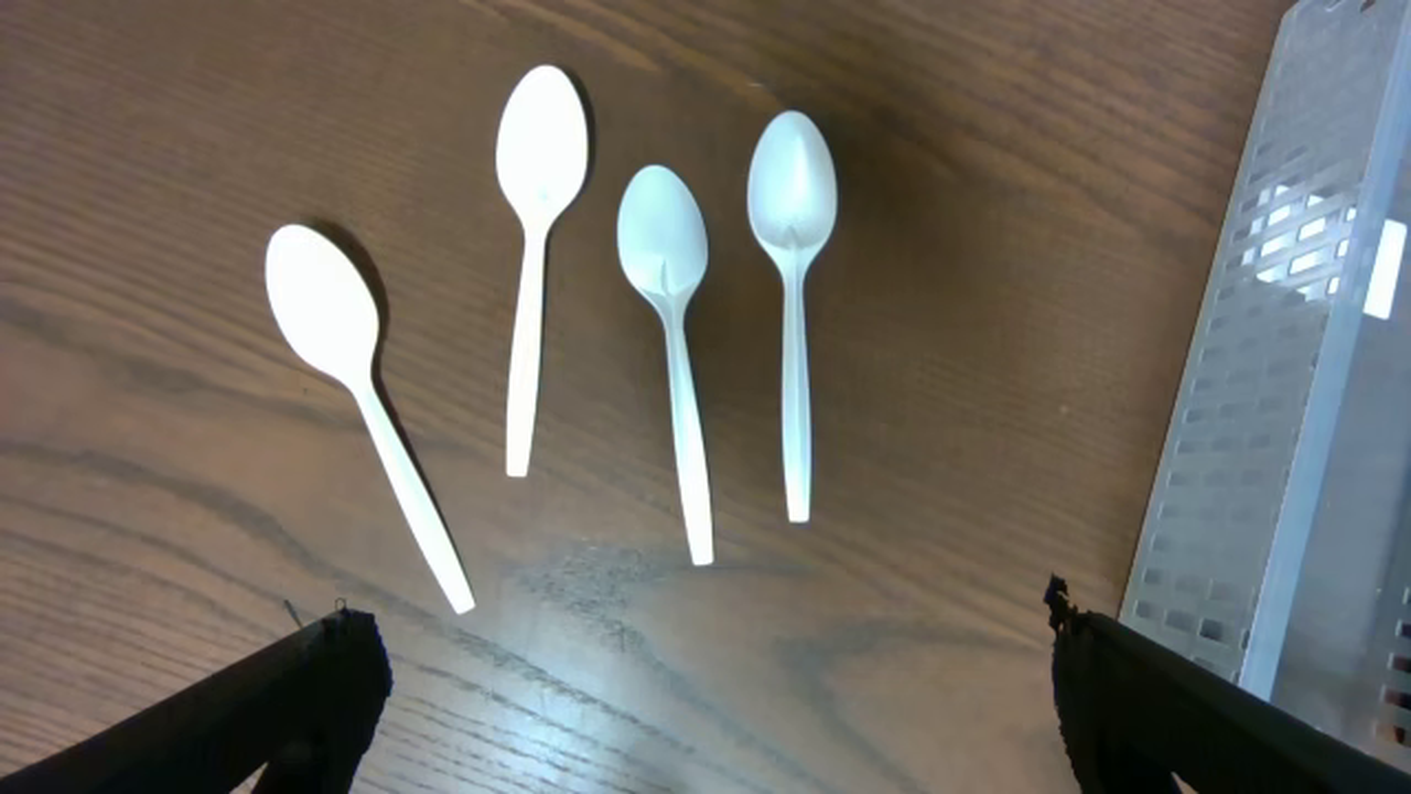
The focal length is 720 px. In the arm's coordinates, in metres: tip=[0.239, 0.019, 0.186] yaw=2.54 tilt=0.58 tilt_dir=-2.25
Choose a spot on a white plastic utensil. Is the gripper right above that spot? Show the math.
White plastic utensil: pixel (541, 151)
Spot straight below the gripper: (684, 542)
Error right in the picture ≈ -0.062 m
Error up in the picture ≈ 0.160 m
Picture right, in the arm's axes = (cos(yaw), sin(yaw)) = (cos(2.54), sin(2.54)) = (-0.824, 0.566)
Picture up, in the arm's axes = (-sin(yaw), cos(yaw)) = (-0.566, -0.824)
Move = error right × picture right + error up × picture up = -0.062 × (-0.824, 0.566) + 0.160 × (-0.566, -0.824) = (-0.039, -0.167) m
Goal = tip + move = (0.239, 0.019) + (-0.039, -0.167) = (0.200, -0.148) m
Distance to move = √((-0.039)² + (-0.167)²) = 0.171 m
Lined up (within 0.02 m)? 0.171 ≥ 0.02, so no
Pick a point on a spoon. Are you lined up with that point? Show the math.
Spoon: pixel (790, 166)
Spot straight below the gripper: (684, 542)
Error right in the picture ≈ 0.043 m
Error up in the picture ≈ 0.155 m
Picture right, in the arm's axes = (cos(yaw), sin(yaw)) = (cos(2.54), sin(2.54)) = (-0.824, 0.566)
Picture up, in the arm's axes = (-sin(yaw), cos(yaw)) = (-0.566, -0.824)
Move = error right × picture right + error up × picture up = 0.043 × (-0.824, 0.566) + 0.155 × (-0.566, -0.824) = (-0.123, -0.103) m
Goal = tip + move = (0.239, 0.019) + (-0.123, -0.103) = (0.116, -0.084) m
Distance to move = √((-0.123)² + (-0.103)²) = 0.160 m
Lined up (within 0.02 m)? 0.160 ≥ 0.02, so no
